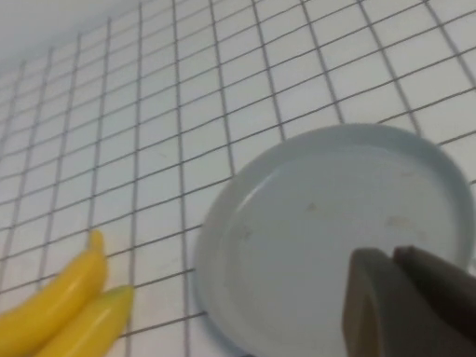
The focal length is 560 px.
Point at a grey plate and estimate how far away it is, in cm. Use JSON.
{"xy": [338, 189], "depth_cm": 44.0}
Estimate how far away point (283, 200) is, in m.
0.462
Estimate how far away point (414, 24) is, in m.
0.515
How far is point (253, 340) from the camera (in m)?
0.391
